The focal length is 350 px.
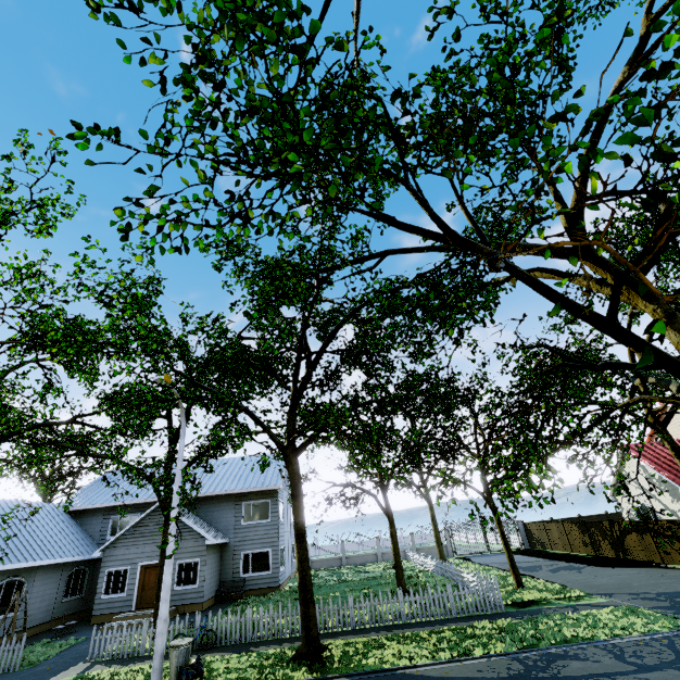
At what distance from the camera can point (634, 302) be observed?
535 cm

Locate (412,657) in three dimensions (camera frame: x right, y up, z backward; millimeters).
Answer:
(2136, -9434, -10313)

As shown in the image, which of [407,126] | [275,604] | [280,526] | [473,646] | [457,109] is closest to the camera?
[457,109]

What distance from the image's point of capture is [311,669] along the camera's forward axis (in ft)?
33.4

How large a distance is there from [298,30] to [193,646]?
59.8 ft

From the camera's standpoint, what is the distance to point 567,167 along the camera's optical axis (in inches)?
74.5

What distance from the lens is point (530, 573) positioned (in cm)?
2142

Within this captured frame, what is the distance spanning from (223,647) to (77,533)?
16.0 metres

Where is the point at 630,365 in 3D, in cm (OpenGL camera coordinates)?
(431, -38, -520)

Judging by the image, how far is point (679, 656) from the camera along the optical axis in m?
8.66

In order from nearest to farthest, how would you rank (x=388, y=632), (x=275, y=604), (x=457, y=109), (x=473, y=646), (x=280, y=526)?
(x=457, y=109), (x=473, y=646), (x=388, y=632), (x=275, y=604), (x=280, y=526)

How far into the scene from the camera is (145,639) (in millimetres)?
13178

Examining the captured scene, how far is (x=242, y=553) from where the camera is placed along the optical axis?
75.2 ft

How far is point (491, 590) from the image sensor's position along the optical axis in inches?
553

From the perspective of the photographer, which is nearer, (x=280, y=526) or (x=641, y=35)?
(x=641, y=35)

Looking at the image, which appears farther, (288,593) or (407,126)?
(288,593)

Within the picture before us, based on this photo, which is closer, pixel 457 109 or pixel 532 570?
pixel 457 109

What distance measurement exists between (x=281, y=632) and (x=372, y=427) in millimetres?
10010

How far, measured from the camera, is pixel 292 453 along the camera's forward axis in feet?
44.2

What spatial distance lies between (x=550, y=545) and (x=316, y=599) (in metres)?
22.5

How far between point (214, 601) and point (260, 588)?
2.74 metres

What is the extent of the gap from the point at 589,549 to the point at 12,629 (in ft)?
112

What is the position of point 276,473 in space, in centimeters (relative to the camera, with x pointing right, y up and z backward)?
(-487, -1016, -2645)
